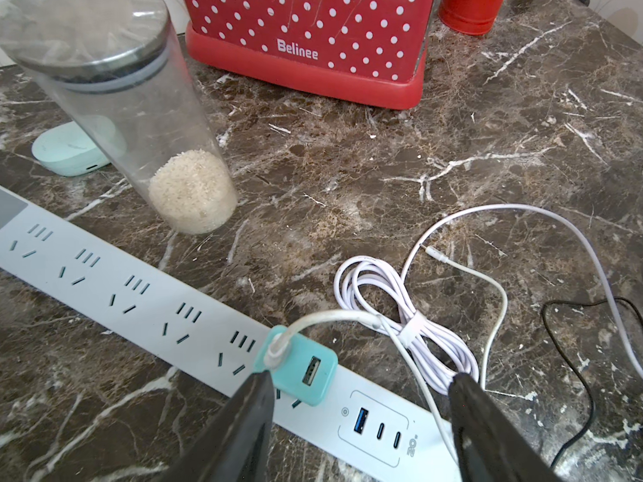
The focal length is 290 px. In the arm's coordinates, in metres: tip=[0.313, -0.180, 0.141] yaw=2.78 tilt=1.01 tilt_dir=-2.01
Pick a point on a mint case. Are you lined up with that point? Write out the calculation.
Mint case: at (70, 153)
Where the gripper would land if it went straight down: (341, 396)
Error right in the picture ≈ -0.238 m
Error up in the picture ≈ 0.171 m
Picture right, in the arm's axes = (cos(yaw), sin(yaw)) = (cos(2.78), sin(2.78)) = (-0.935, 0.354)
Picture up, in the arm's axes = (-sin(yaw), cos(yaw)) = (-0.354, -0.935)
Move = error right × picture right + error up × picture up = -0.238 × (-0.935, 0.354) + 0.171 × (-0.354, -0.935) = (0.162, -0.244) m
Goal = tip + move = (0.313, -0.180) + (0.162, -0.244) = (0.475, -0.424) m
Distance to move = √(0.162² + (-0.244)²) = 0.293 m
Lined up (within 0.02 m)? 0.293 ≥ 0.02, so no
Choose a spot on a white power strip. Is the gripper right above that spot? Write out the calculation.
White power strip: at (106, 279)
Where the gripper would land if it went straight down: (341, 396)
Error right in the picture ≈ -0.164 m
Error up in the picture ≈ 0.066 m
Picture right, in the arm's axes = (cos(yaw), sin(yaw)) = (cos(2.78), sin(2.78)) = (-0.935, 0.354)
Picture up, in the arm's axes = (-sin(yaw), cos(yaw)) = (-0.354, -0.935)
Move = error right × picture right + error up × picture up = -0.164 × (-0.935, 0.354) + 0.066 × (-0.354, -0.935) = (0.130, -0.120) m
Goal = tip + move = (0.313, -0.180) + (0.130, -0.120) = (0.443, -0.300) m
Distance to move = √(0.130² + (-0.120)²) = 0.177 m
Lined up (within 0.02 m)? 0.177 ≥ 0.02, so no
